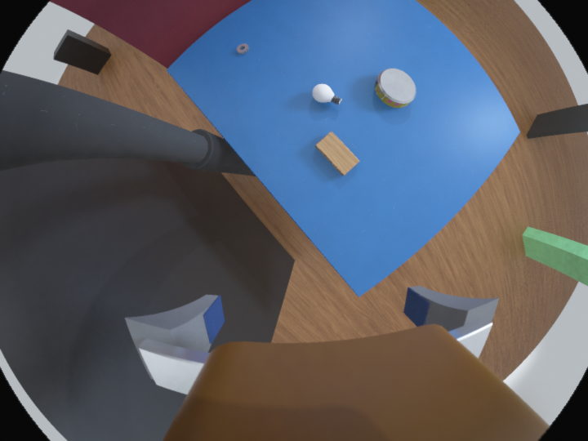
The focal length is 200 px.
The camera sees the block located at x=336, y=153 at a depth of 35.7cm.
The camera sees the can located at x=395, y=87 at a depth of 30.6cm.
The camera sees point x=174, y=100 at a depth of 111.5cm.
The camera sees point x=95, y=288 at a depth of 22.1cm.
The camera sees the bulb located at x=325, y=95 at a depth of 32.7cm.
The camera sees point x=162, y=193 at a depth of 56.6cm.
